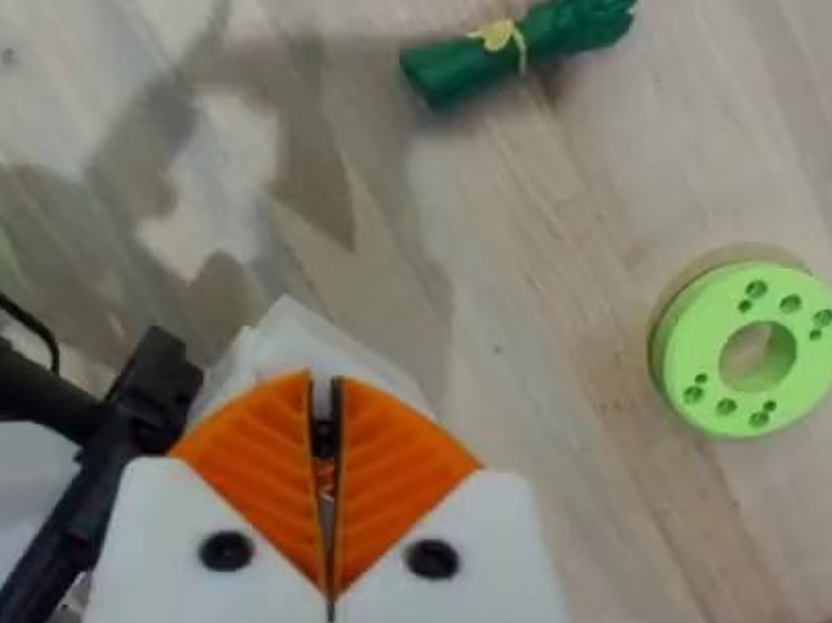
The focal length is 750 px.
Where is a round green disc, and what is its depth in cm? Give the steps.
Position in the image: (759, 302)
Edges: (749, 261), (749, 435)
Apparent size = 435 - 261 = 174 px
Physical size: about 8.9 cm
Distance = focal length * physical size / apparent size = 750 * 8.9 / 174 = 38.4 cm
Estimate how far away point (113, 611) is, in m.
0.116
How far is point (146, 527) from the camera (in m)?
0.131
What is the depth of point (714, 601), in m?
0.436
